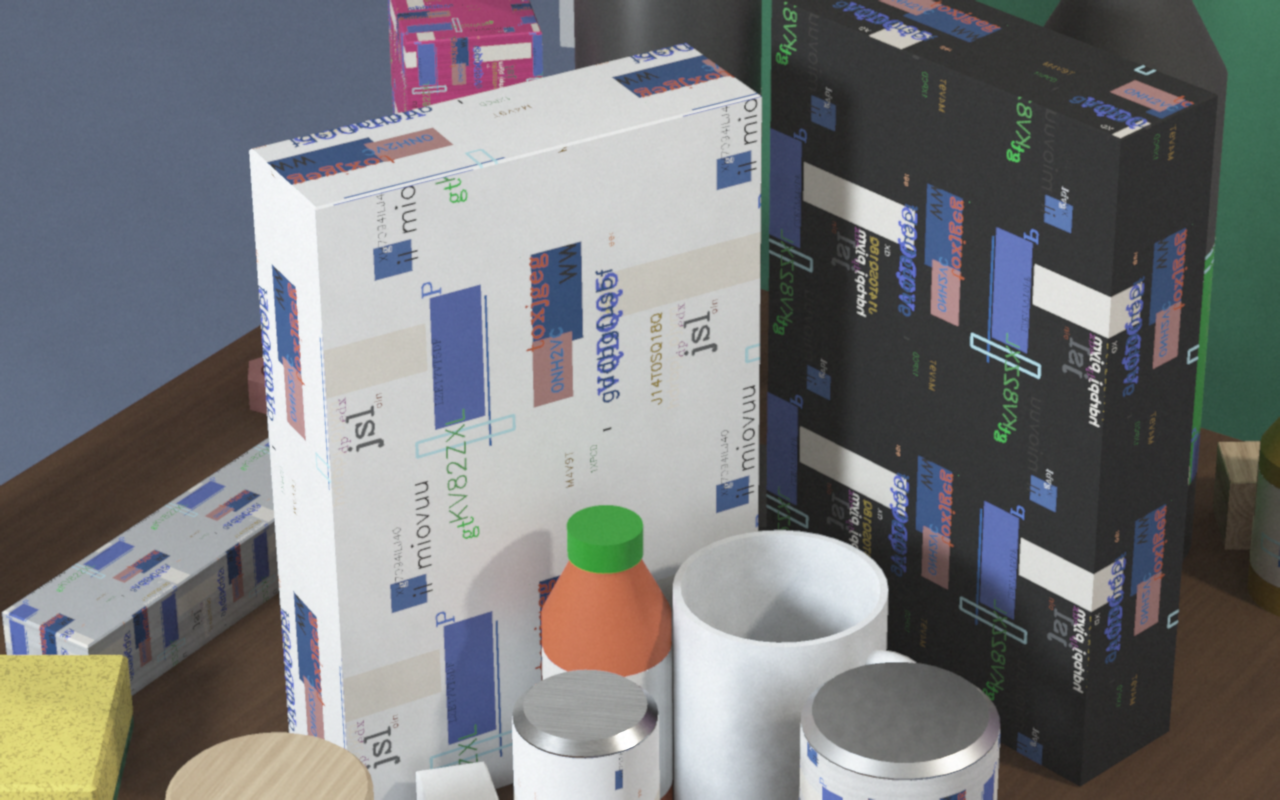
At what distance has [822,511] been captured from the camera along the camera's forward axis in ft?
5.151

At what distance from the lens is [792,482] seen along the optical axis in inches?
62.13

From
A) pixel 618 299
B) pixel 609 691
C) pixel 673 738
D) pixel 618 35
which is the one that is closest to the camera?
pixel 609 691

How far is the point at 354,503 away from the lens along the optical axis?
4.627 feet

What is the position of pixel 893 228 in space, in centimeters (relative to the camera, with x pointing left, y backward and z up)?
(-10.2, -147.3, 6.9)

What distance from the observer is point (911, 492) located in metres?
1.522

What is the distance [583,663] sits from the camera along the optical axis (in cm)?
143.7

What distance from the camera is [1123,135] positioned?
1.365m

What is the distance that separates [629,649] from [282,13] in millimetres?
2808

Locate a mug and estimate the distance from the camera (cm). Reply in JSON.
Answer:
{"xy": [758, 681], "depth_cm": 142.2}

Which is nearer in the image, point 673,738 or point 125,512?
point 673,738

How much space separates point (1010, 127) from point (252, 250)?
7.602ft

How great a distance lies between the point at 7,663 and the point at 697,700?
29.9cm

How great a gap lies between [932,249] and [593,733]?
266 mm

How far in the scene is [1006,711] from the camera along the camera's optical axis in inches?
60.10

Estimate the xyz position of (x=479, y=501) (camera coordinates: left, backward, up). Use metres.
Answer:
(0.063, -1.441, -0.040)

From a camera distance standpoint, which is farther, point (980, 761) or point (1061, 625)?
point (1061, 625)

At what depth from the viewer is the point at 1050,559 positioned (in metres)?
1.473
